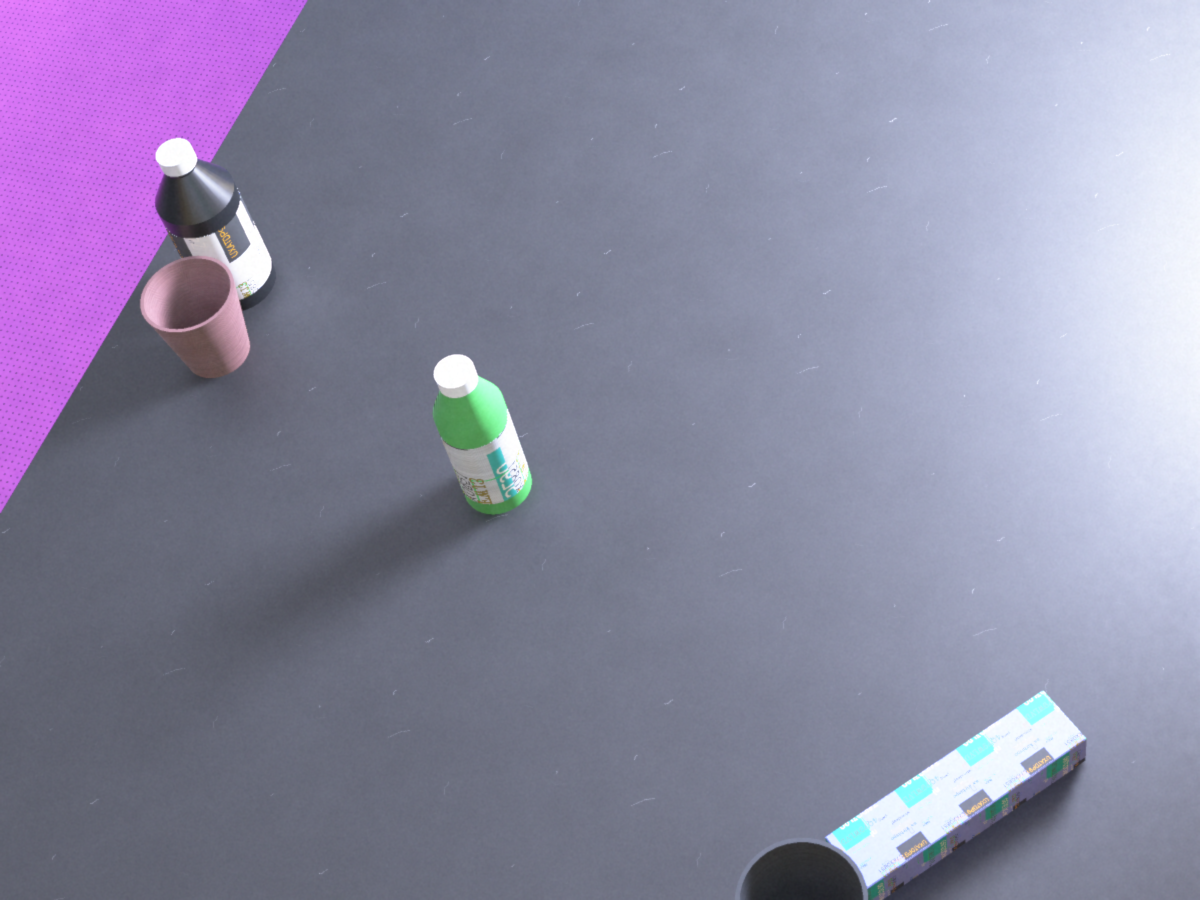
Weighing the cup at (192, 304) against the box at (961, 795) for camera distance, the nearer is the box.
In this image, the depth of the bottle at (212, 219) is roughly 1.70 m.
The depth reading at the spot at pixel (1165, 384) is 1.58 m.
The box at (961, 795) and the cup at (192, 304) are 0.79 m apart.
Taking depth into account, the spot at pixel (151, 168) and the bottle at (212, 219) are 1.18 m apart.
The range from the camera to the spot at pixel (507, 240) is 1.78 m.
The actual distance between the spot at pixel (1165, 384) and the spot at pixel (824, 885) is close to 0.51 m.
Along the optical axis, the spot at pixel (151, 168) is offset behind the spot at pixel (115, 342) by 1.02 m.
